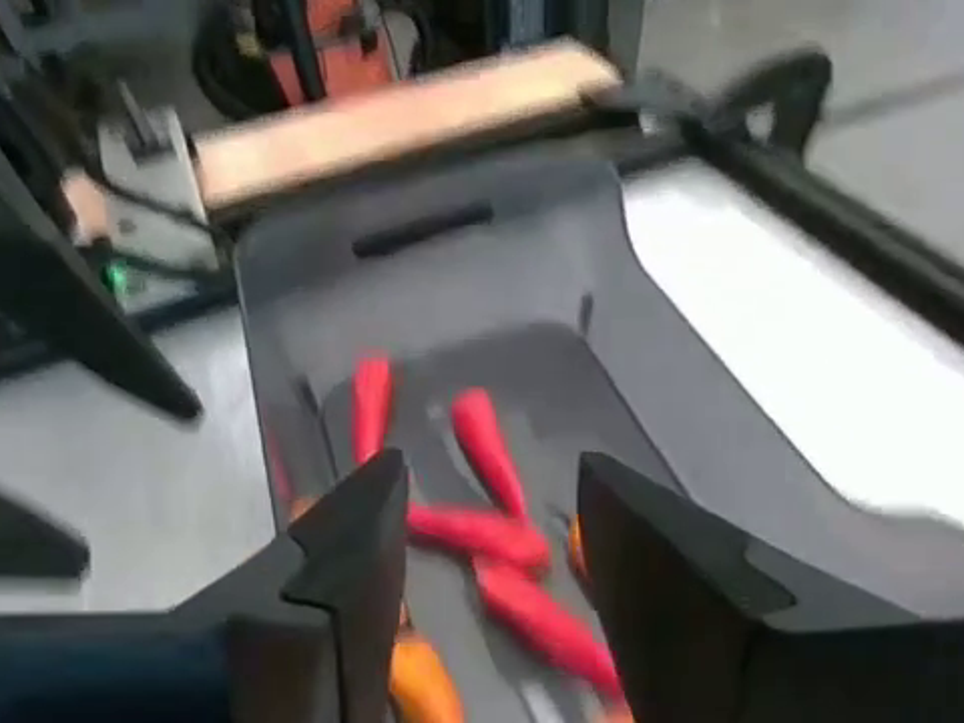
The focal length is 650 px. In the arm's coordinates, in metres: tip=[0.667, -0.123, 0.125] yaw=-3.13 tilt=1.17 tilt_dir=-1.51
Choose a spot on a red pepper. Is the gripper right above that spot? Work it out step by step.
Red pepper: pixel (555, 631)
Going straight down, the gripper lands at: (523, 716)
Gap right in the picture ≈ 0.011 m
Gap up in the picture ≈ 0.019 m
Picture right, in the arm's axes = (cos(yaw), sin(yaw)) = (cos(-3.13), sin(-3.13)) = (-1.000, -0.012)
Picture up, in the arm's axes = (-sin(yaw), cos(yaw)) = (0.012, -1.000)
Move = gap right · picture right + gap up · picture up = 0.011 · (-1.000, -0.012) + 0.019 · (0.012, -1.000) = (-0.011, -0.019) m
Goal = tip + move = (0.667, -0.123) + (-0.011, -0.019) = (0.656, -0.142) m
Length of the move = √((-0.011)² + (-0.019)²) = 0.022 m
Lined up (within 0.02 m)? 0.022 ≥ 0.02, so no
